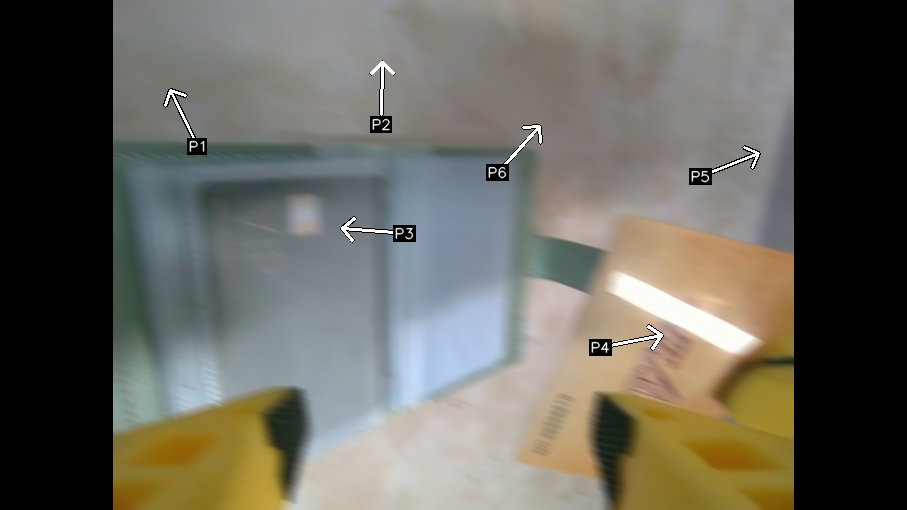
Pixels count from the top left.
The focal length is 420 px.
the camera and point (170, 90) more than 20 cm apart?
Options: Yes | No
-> No
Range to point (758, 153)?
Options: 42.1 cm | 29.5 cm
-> 42.1 cm
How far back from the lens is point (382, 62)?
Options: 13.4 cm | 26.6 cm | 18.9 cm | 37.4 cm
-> 13.4 cm
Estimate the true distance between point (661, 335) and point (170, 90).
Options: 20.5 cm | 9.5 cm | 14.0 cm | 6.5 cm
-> 14.0 cm
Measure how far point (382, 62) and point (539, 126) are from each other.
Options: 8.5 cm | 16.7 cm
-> 8.5 cm
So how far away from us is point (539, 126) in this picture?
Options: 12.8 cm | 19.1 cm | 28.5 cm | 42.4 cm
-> 19.1 cm
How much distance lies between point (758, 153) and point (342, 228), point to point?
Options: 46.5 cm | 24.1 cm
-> 46.5 cm
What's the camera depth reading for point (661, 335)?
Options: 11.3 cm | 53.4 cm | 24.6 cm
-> 11.3 cm
